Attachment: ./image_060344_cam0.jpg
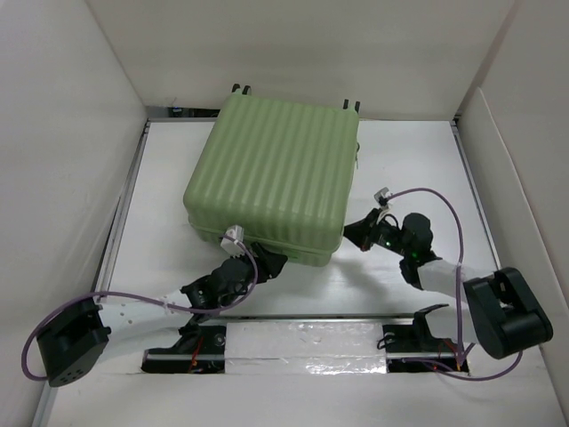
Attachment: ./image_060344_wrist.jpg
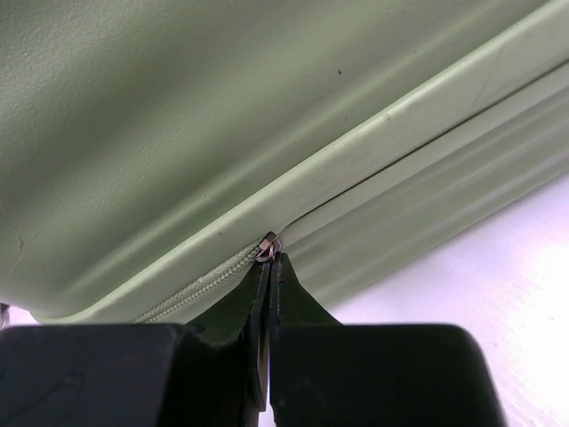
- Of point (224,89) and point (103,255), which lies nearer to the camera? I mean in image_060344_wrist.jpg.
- Point (224,89)
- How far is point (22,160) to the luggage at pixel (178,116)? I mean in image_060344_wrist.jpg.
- 0.040 m
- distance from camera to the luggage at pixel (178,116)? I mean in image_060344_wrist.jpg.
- 0.091 m
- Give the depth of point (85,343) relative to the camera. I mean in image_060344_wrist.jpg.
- 0.033 m
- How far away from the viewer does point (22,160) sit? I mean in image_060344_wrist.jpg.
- 0.086 m
